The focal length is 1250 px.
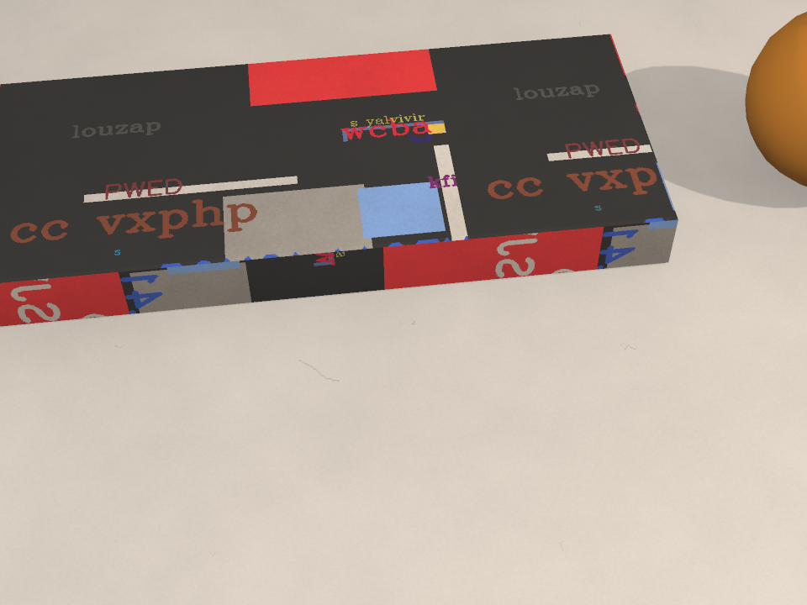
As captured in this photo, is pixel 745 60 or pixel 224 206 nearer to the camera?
pixel 224 206

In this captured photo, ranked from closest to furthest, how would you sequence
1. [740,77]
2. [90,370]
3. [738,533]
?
[738,533], [90,370], [740,77]

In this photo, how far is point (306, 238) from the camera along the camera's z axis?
36.7 cm

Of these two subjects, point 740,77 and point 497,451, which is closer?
point 497,451

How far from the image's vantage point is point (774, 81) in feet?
1.25

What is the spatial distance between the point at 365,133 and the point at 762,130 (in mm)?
124

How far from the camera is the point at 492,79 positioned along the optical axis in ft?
1.35

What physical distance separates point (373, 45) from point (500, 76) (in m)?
0.06

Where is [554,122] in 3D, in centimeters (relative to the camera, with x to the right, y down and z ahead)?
(4.8, -5.7, 39.9)

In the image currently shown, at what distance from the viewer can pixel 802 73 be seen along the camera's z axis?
0.37m

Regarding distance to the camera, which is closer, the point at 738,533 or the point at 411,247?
the point at 738,533

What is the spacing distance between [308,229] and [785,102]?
0.15 metres

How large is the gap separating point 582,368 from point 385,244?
67 millimetres

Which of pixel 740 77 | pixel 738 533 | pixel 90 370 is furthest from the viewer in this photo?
pixel 740 77

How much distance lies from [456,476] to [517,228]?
7.8cm

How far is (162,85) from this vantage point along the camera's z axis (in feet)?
1.35

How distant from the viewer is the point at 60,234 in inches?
14.53

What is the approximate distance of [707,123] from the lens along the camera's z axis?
16.87 inches

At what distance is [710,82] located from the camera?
1.452ft

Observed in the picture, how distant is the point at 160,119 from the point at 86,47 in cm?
7.7

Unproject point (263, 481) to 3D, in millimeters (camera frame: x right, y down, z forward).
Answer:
(-38, 48, 338)

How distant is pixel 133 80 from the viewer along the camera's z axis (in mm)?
414

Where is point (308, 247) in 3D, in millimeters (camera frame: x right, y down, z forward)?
(-28, -16, 365)
